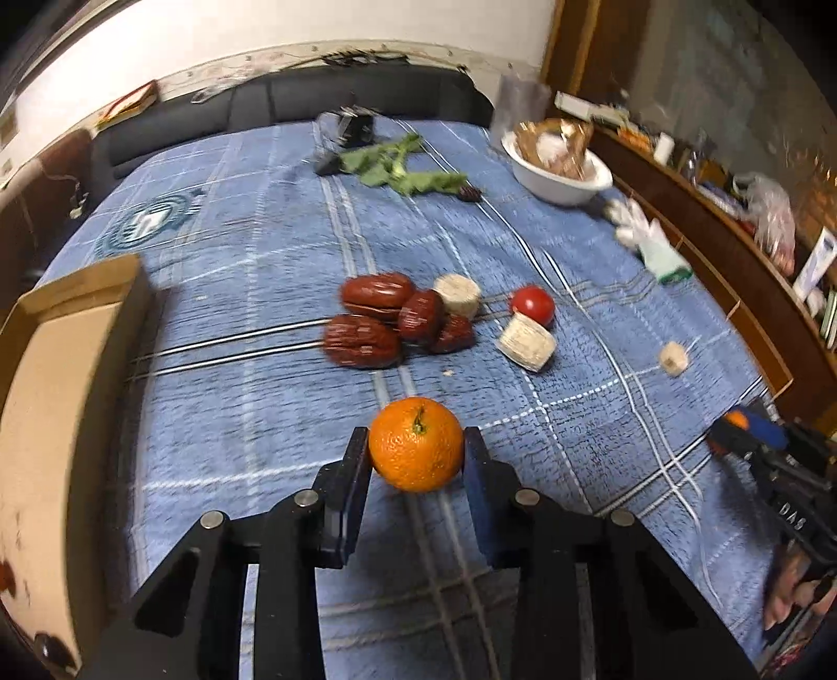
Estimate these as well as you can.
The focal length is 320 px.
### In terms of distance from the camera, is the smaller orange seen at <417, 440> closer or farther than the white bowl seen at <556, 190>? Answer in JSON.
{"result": "closer"}

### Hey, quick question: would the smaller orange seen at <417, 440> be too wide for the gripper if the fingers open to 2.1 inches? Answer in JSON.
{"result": false}

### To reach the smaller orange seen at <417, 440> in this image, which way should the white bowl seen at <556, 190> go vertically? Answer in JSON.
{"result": "down"}

